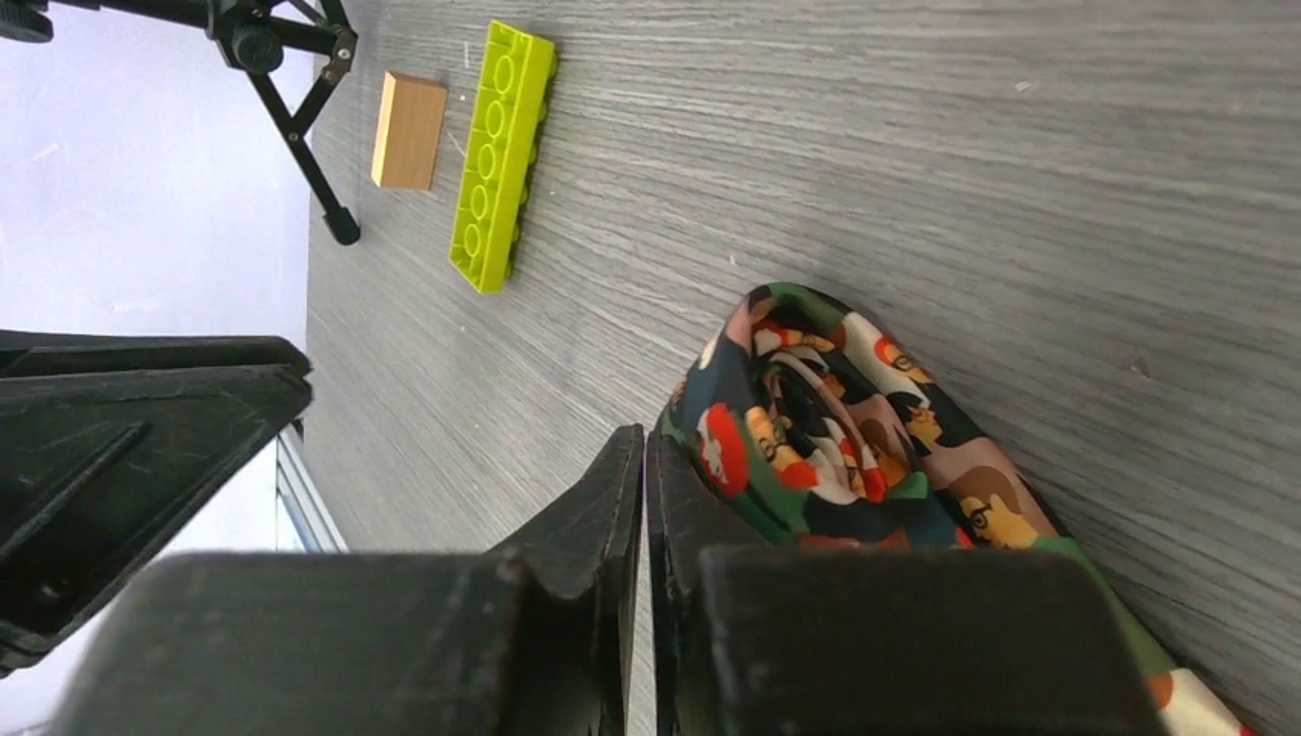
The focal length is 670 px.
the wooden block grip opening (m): 0.027
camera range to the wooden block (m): 0.295
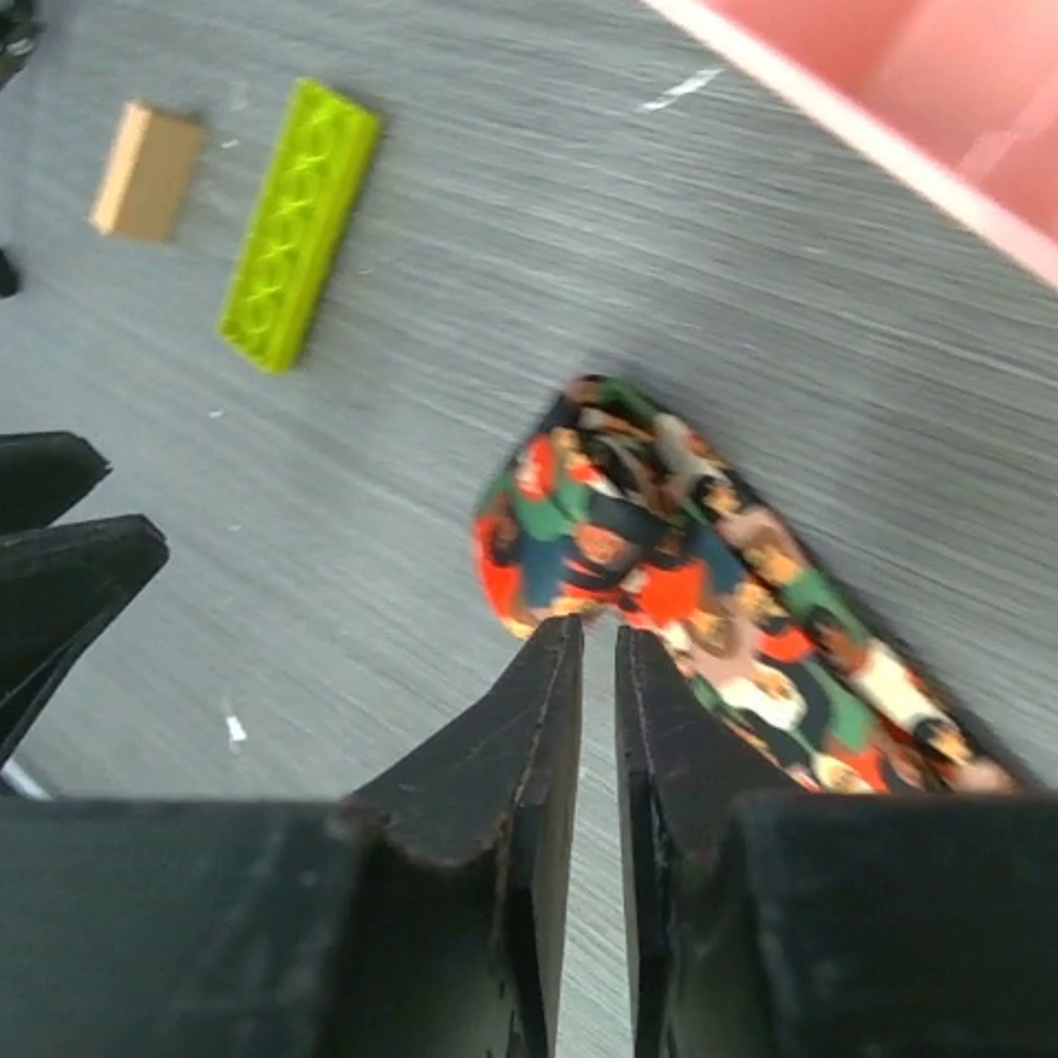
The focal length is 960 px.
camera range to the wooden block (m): 0.354
